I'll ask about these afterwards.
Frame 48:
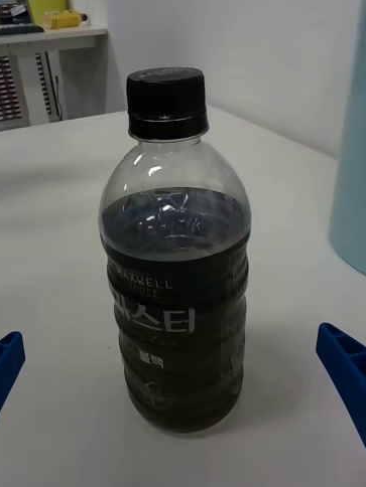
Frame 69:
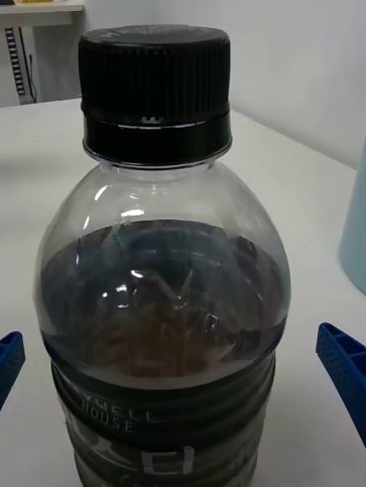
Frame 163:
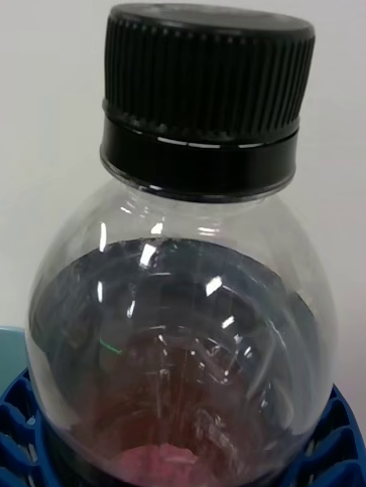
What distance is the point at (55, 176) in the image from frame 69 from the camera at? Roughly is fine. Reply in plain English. The distance between the lens and the point at (55, 176) in the image from frame 69 is 44 cm.
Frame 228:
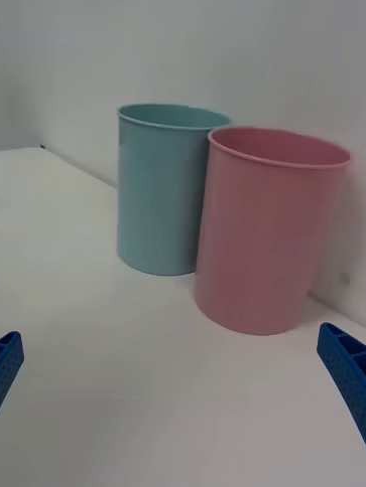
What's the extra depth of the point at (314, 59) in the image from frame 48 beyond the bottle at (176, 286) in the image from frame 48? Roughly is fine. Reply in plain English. The depth gap between the bottle at (176, 286) in the image from frame 48 and the farther point at (314, 59) in the image from frame 48 is 38 cm.
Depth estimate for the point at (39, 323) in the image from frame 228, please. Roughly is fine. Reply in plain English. Relative to the camera, the point at (39, 323) in the image from frame 228 sits at a depth of 47 cm.
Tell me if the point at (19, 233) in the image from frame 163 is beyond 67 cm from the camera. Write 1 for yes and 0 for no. 0
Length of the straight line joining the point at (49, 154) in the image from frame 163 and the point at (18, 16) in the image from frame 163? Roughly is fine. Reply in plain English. Taking depth into account, the point at (49, 154) in the image from frame 163 and the point at (18, 16) in the image from frame 163 are 10 cm apart.
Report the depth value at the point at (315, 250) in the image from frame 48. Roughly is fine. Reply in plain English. Measured from the camera, the point at (315, 250) in the image from frame 48 is 37 cm away.
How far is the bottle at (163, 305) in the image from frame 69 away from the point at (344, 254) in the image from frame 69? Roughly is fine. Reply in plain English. A string stretched from the bottle at (163, 305) in the image from frame 69 to the point at (344, 254) in the image from frame 69 would measure 26 cm.
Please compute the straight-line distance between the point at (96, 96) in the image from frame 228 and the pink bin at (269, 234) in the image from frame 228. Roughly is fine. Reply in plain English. Between the point at (96, 96) in the image from frame 228 and the pink bin at (269, 234) in the image from frame 228, the distance is 58 cm.
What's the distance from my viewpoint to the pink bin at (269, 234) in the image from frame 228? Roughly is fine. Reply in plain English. In camera coordinates, the pink bin at (269, 234) in the image from frame 228 has a depth of 43 cm.
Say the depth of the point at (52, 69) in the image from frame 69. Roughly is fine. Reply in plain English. The point at (52, 69) in the image from frame 69 has a depth from the camera of 203 cm.
